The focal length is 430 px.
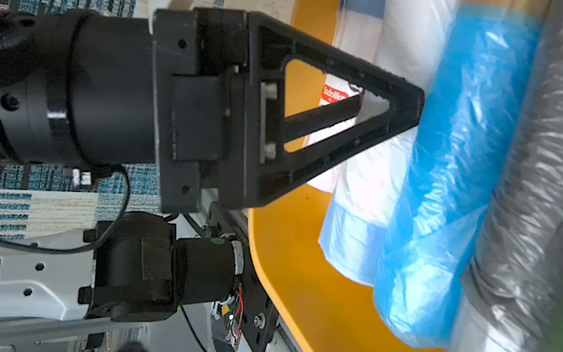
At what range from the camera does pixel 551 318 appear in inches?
4.91

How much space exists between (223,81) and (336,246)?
10.7cm

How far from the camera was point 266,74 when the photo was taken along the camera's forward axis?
0.153 metres

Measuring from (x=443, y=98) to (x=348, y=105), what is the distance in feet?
0.215

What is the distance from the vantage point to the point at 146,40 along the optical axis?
0.564ft

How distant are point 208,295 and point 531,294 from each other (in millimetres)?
397

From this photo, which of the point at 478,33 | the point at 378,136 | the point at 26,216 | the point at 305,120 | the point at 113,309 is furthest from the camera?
the point at 26,216

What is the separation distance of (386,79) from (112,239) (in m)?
0.352

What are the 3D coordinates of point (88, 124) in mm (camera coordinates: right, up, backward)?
(-68, 19, -172)

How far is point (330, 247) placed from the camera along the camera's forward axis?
0.732ft

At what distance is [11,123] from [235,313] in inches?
14.07

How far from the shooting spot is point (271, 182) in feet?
0.545

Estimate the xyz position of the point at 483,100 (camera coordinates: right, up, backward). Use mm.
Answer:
(76, 26, -150)

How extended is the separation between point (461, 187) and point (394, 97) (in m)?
0.044

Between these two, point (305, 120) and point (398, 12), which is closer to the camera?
point (398, 12)

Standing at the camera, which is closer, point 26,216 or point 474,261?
point 474,261

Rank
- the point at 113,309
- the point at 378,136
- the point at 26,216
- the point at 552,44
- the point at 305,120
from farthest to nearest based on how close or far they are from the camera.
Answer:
the point at 26,216
the point at 113,309
the point at 305,120
the point at 378,136
the point at 552,44

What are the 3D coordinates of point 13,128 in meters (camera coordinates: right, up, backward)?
(-0.092, 0.017, -0.172)

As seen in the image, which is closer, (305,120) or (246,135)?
(246,135)

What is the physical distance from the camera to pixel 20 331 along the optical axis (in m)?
0.410

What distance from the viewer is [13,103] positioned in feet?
0.563

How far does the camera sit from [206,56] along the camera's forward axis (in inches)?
5.83

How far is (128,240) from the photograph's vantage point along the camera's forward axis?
44.9cm
